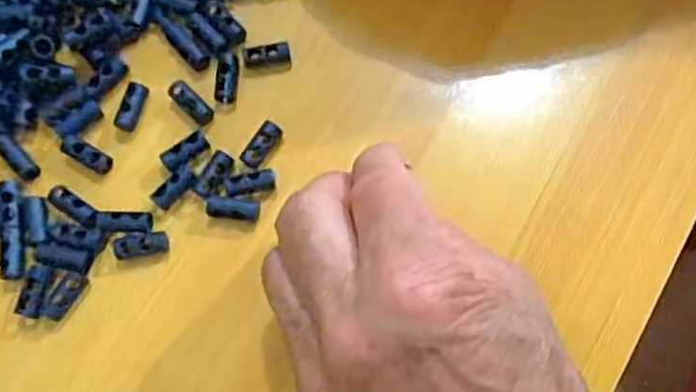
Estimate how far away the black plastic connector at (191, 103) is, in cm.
25.4
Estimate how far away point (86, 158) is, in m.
0.247
